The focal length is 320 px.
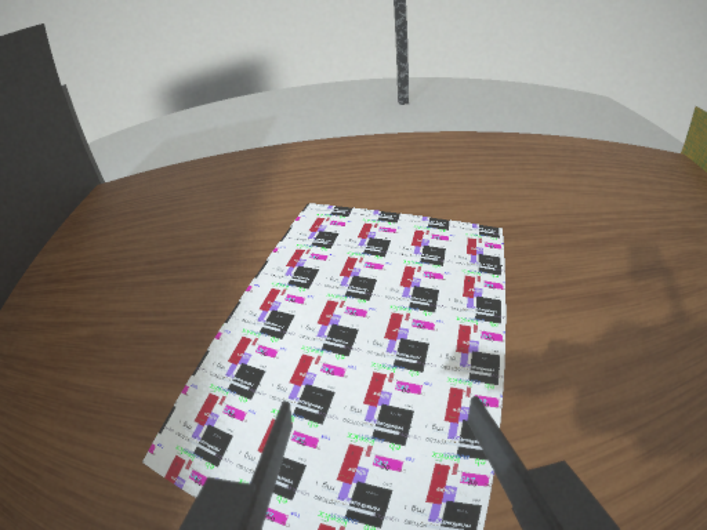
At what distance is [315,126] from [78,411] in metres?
2.748

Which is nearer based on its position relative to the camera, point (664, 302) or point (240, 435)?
point (240, 435)

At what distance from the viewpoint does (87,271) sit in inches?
12.13

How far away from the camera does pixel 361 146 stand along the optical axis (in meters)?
0.460

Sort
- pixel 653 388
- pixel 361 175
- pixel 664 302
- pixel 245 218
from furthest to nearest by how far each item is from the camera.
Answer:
1. pixel 361 175
2. pixel 245 218
3. pixel 664 302
4. pixel 653 388

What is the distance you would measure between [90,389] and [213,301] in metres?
0.140

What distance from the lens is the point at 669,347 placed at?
17.5cm

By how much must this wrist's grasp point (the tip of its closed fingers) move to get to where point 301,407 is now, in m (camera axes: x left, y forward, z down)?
(0.044, 0.070, 0.030)

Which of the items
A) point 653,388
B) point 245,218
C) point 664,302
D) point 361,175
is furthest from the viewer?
point 361,175

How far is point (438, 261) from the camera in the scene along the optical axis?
0.273 meters

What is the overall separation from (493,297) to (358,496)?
0.174 metres

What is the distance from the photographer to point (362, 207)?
1.119 ft

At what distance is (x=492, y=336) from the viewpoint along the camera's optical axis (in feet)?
0.701

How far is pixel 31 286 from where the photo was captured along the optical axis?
299 mm

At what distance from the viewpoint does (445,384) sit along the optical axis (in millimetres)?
192

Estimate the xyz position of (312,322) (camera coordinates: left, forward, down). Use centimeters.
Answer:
(3.0, 23.7, 4.2)

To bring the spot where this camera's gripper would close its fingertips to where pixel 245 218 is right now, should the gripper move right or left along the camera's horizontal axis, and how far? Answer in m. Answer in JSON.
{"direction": "left", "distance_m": 0.132}

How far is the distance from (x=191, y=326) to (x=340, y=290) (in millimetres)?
128

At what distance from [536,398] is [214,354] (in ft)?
0.745

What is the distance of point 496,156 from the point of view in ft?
1.370

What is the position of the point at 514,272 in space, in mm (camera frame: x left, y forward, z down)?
(-138, 256, 7)

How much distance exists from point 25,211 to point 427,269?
0.599m

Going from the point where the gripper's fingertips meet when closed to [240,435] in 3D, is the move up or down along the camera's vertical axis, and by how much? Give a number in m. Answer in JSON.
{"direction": "down", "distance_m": 0.047}

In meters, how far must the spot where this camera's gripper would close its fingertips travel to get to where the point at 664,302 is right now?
0.300

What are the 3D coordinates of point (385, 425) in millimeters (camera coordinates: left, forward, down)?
(-19, 176, 95)

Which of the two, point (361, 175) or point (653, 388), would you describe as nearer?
point (653, 388)
